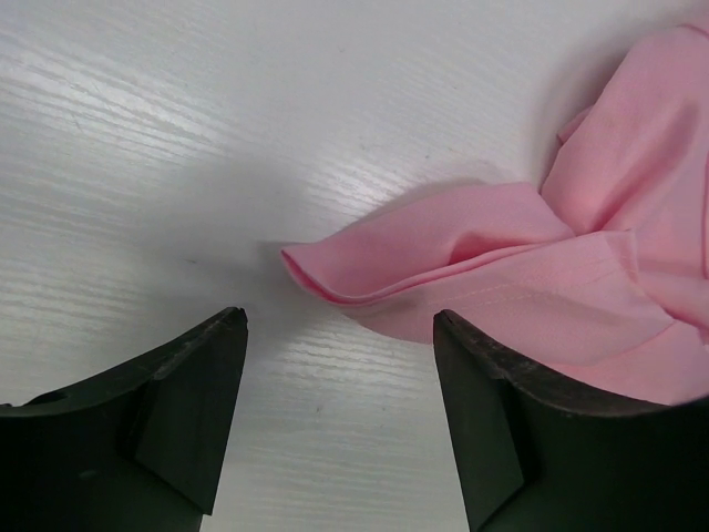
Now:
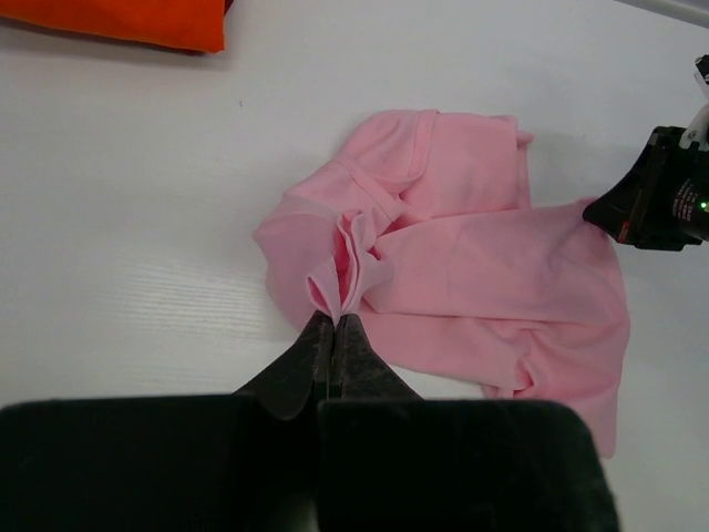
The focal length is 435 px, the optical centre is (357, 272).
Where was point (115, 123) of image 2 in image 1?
out of view
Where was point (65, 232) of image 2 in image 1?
out of view
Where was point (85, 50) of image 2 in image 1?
out of view
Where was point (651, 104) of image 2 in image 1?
out of view
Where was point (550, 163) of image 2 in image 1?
out of view
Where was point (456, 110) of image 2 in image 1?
out of view
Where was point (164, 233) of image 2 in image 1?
out of view
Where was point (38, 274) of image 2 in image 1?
out of view
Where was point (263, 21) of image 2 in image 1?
out of view
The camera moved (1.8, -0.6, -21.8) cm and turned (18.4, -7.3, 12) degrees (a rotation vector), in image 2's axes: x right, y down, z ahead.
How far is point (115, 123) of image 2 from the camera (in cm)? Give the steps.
In image 1: out of view, so can't triangulate
Depth by eye ≈ 37.2 cm
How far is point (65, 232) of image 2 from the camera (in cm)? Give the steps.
In image 1: out of view, so can't triangulate
Depth by eye ≈ 34.9 cm
